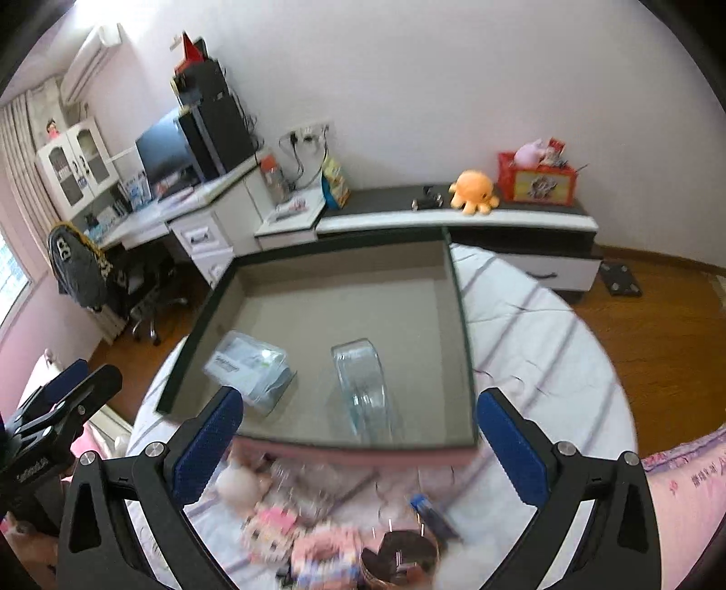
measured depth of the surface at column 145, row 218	1129mm
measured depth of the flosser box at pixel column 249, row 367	250mm
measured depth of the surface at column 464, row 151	1052mm
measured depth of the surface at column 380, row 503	174mm
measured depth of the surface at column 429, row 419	210mm
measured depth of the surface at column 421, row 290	310mm
